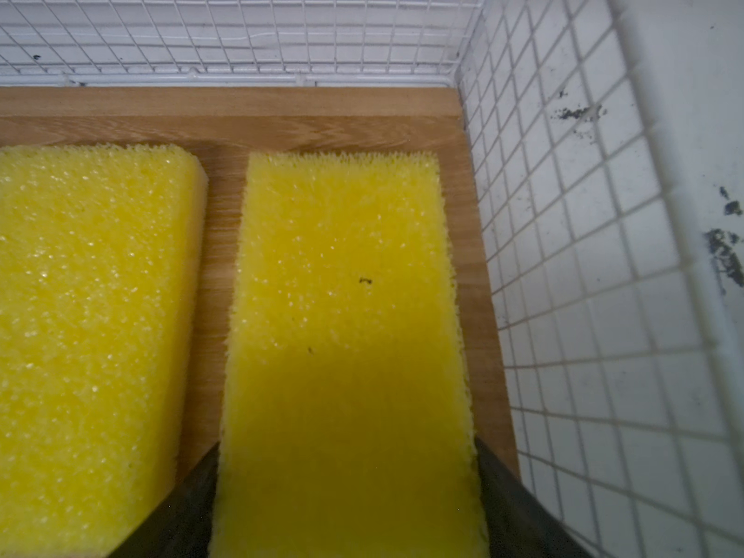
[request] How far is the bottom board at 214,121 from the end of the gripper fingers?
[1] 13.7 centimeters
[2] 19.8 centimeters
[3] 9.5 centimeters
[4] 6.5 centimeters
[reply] 1
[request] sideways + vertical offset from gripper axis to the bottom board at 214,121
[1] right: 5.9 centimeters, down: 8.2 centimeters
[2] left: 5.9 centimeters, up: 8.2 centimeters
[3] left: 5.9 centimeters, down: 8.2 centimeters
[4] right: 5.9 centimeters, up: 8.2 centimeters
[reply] 2
